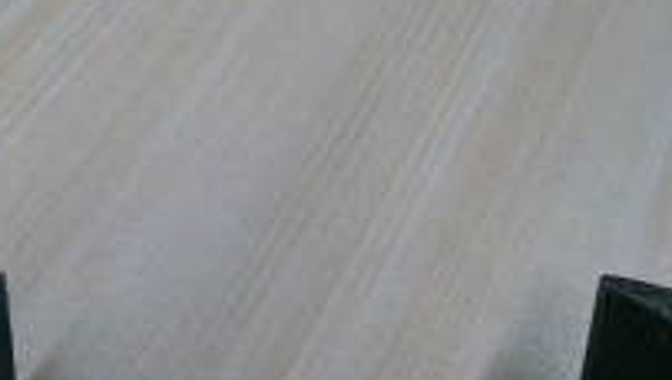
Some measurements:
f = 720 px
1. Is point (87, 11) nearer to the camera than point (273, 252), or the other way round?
point (273, 252)
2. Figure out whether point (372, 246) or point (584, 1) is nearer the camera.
point (372, 246)
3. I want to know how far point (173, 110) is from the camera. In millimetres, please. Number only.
130
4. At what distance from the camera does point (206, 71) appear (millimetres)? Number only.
137
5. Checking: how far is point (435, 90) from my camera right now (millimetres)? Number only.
141
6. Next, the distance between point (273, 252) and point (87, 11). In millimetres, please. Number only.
65
